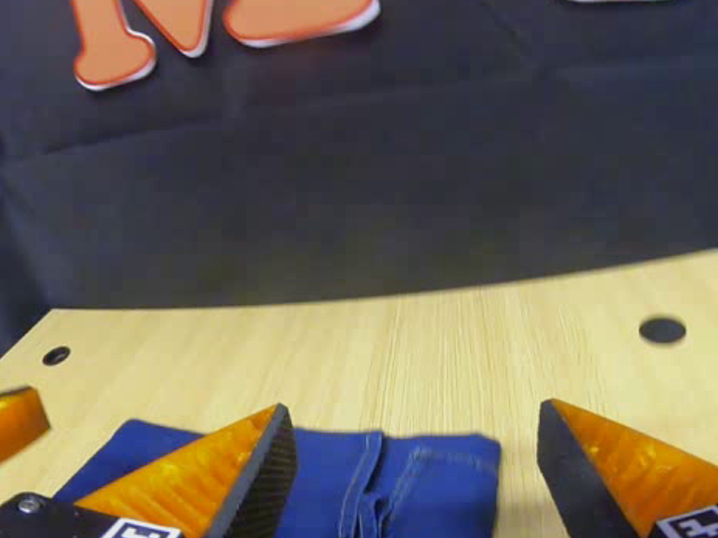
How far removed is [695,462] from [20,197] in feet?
2.689

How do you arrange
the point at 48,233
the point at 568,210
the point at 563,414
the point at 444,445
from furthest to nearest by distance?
the point at 48,233 > the point at 568,210 > the point at 444,445 > the point at 563,414

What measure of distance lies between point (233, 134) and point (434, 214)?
0.247m

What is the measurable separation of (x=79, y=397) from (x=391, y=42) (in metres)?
0.637

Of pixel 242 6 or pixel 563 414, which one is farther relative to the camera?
pixel 242 6

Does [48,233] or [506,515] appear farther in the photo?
[48,233]

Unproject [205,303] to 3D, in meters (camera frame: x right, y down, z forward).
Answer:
(-0.230, 0.062, 0.722)

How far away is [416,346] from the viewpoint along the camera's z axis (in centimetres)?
55.7

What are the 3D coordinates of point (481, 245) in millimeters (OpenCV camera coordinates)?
(146, -30, 579)

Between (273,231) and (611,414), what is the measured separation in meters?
0.441

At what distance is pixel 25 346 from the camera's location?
756mm

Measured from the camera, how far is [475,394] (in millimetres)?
464

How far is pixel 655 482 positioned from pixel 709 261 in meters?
0.597

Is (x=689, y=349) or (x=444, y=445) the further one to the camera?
(x=689, y=349)

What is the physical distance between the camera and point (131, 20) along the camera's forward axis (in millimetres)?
421

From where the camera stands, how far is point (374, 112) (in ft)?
1.548

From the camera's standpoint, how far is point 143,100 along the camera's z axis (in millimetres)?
490

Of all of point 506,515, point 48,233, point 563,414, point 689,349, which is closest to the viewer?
point 563,414

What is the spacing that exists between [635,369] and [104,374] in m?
0.664

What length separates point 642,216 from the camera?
525mm

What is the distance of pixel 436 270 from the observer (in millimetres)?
616

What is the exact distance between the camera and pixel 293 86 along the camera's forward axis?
46.0cm

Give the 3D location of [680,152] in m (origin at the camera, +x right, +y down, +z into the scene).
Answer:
(0.357, -0.137, 0.457)
